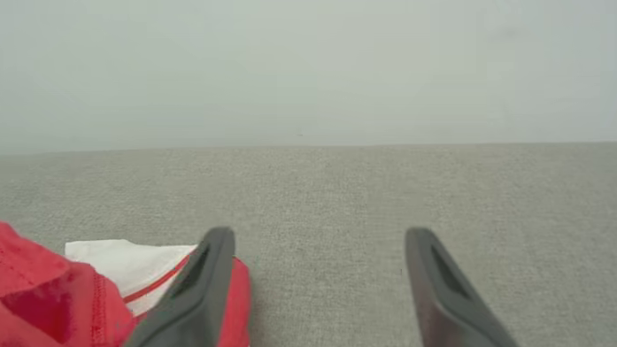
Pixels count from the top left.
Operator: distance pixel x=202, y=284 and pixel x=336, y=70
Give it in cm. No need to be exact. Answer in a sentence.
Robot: It comes to 52 centimetres.
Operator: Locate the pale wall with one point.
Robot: x=281, y=17
